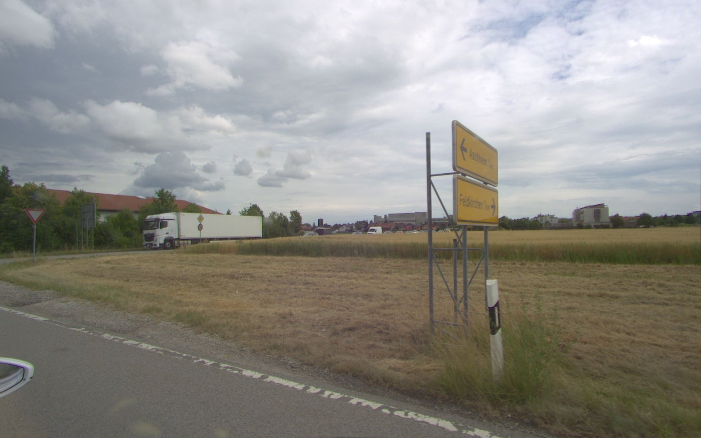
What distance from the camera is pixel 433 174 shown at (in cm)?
507

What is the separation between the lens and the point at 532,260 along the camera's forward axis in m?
17.5

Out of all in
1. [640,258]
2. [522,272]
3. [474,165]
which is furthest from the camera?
[640,258]

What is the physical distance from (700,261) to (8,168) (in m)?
62.2

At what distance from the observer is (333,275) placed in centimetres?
1302

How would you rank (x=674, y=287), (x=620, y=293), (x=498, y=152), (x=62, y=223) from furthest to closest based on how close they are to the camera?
(x=62, y=223) → (x=674, y=287) → (x=620, y=293) → (x=498, y=152)

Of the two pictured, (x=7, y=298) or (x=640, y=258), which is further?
(x=640, y=258)

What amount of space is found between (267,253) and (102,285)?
1367cm

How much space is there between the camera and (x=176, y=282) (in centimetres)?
1131

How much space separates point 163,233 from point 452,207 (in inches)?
1590

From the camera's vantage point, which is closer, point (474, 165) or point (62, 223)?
point (474, 165)

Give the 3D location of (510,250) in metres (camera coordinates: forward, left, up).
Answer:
(18.42, -8.22, -1.25)

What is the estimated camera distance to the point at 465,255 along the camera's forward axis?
62.2 feet

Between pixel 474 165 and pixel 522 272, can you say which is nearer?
pixel 474 165

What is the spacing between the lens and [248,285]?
1099cm

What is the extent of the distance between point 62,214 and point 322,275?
4277 cm

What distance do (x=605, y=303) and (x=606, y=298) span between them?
573 mm

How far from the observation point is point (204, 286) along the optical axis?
427 inches

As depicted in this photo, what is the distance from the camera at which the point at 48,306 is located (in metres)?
7.57

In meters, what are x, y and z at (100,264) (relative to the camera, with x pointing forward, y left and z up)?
(17.90, 12.49, -1.86)

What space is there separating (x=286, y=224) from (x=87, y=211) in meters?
42.1

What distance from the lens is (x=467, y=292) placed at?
31.6 feet

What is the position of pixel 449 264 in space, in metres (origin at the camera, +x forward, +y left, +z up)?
(16.04, -4.42, -1.69)
